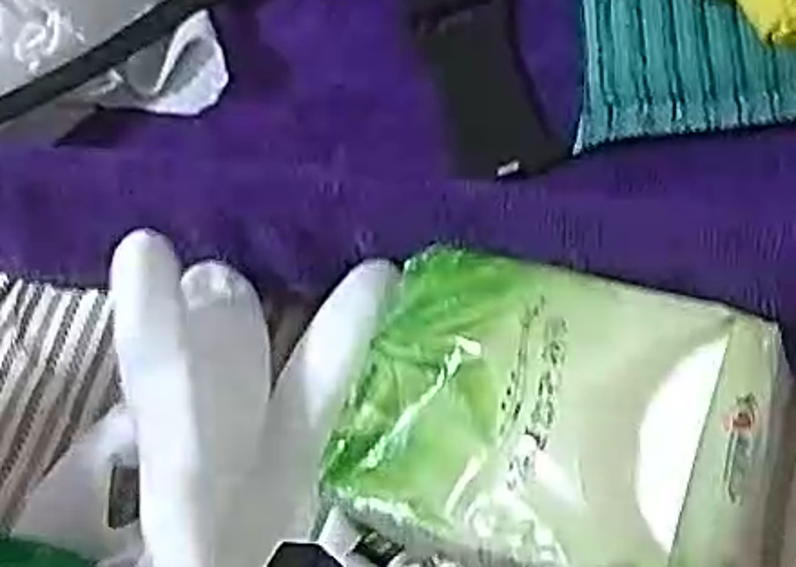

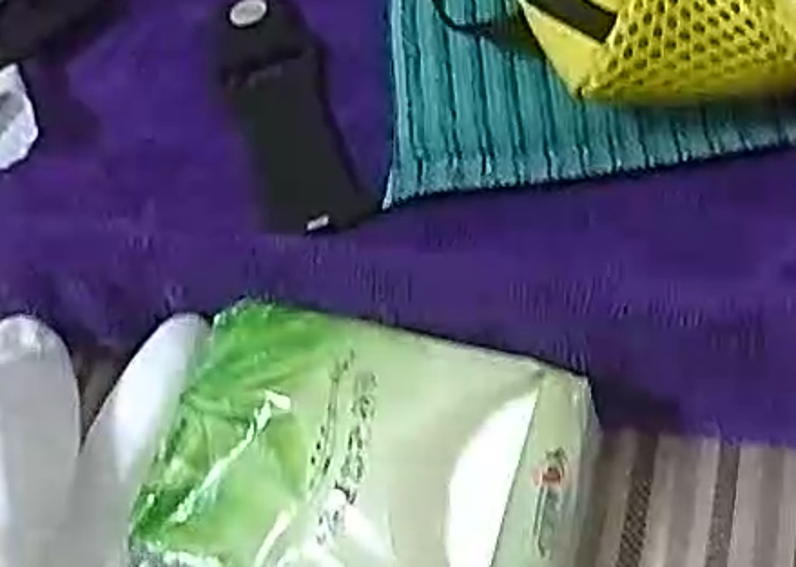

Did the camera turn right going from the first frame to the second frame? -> yes
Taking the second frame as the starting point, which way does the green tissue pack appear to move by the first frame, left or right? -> right
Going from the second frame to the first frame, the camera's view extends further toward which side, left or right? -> left
